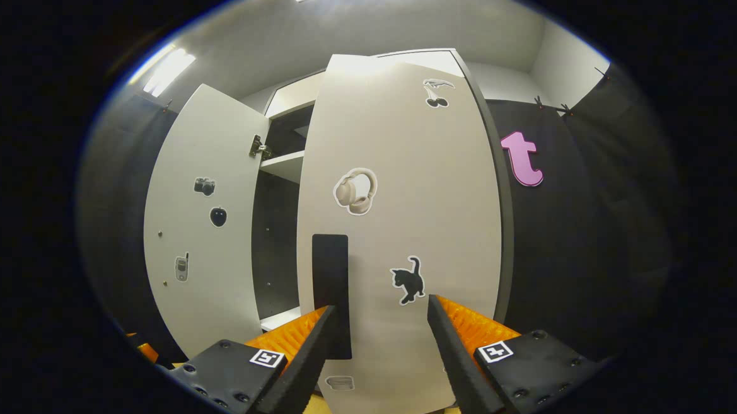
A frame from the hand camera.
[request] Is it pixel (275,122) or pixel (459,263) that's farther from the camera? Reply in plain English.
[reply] Pixel (275,122) is further away.
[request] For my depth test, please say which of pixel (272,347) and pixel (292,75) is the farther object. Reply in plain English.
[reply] Pixel (292,75), it's more distant.
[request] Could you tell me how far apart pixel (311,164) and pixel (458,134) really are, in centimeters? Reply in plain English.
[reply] The distance is about 20 cm.
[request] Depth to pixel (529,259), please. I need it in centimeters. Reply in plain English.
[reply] Pixel (529,259) sits about 58 cm away.
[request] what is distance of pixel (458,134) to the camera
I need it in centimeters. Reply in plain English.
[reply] I'd estimate 25 cm.
